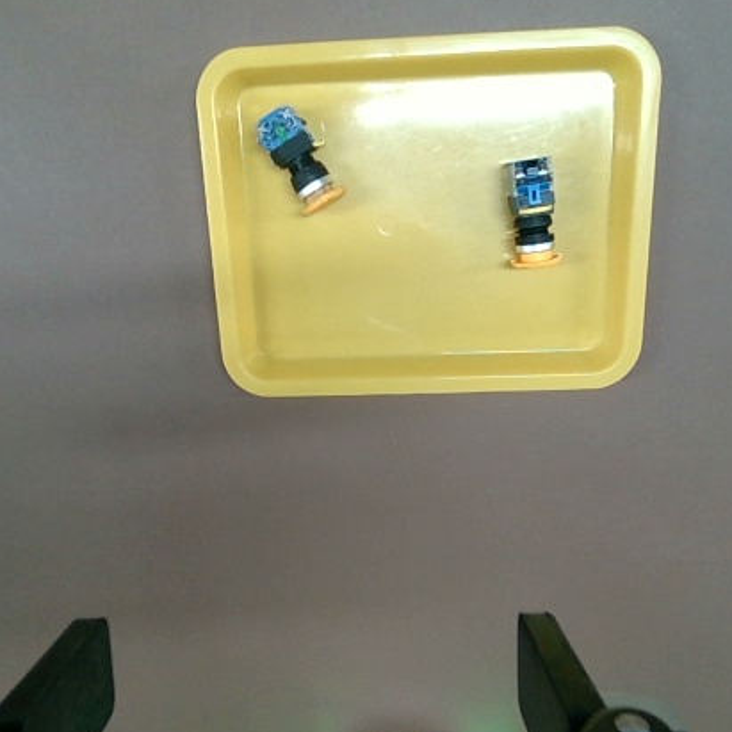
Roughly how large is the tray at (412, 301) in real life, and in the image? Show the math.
True size ≈ 32.9 cm
Edges: (209, 227), (651, 205)
Size in pixels = sqrt((651 - 209)^2 + (227 - 205)^2) = 443 px
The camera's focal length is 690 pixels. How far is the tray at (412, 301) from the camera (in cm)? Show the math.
Distance from the camera = focal length * true size / size in pixels = 690 * 32.9 / 443 = 51.2 cm
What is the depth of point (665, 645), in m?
0.64
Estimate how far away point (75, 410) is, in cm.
60.9
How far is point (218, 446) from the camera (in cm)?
61.0
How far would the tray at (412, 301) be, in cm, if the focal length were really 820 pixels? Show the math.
Distance from the camera = focal length * true size / size in pixels = 820 * 32.9 / 443 = 60.9 cm
